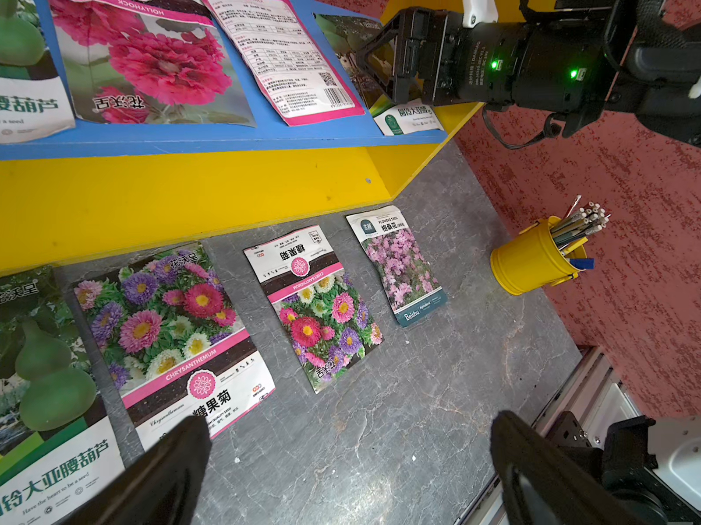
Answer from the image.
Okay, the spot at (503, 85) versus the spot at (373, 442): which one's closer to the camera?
The spot at (503, 85)

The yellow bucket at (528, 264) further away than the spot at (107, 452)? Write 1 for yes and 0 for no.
1

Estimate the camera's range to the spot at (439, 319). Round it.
45 centimetres

